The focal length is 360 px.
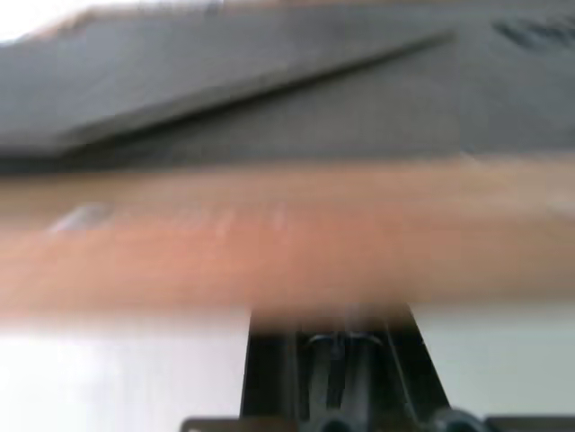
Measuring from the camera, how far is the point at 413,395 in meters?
0.074

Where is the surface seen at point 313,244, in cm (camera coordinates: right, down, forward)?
(0.5, 0.6, 7.5)

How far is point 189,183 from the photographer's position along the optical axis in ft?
0.296

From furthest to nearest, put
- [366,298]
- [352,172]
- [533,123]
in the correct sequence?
[533,123] → [352,172] → [366,298]

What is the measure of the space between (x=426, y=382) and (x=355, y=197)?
44 millimetres

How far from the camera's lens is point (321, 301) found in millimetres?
67

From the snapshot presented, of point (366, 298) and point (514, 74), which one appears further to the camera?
point (514, 74)

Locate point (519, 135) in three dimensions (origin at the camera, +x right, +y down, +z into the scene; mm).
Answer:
(85, -30, 128)

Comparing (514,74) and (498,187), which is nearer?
(498,187)

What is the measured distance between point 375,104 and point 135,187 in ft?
0.332

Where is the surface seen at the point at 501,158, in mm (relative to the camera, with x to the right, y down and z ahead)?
(63, -17, 103)

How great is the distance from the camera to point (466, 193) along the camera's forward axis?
85 mm

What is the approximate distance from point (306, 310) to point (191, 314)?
22mm

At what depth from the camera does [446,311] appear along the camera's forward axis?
0.069 metres

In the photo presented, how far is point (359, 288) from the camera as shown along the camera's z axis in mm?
69

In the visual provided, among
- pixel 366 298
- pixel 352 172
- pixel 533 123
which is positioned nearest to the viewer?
pixel 366 298

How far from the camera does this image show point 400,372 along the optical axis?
0.077 metres

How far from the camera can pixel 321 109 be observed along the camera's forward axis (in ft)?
0.463

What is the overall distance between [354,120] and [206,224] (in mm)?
81

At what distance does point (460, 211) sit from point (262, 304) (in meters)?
0.049

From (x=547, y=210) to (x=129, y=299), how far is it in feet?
0.306

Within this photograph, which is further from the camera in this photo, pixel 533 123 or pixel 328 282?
pixel 533 123

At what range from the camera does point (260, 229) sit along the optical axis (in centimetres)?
7.8
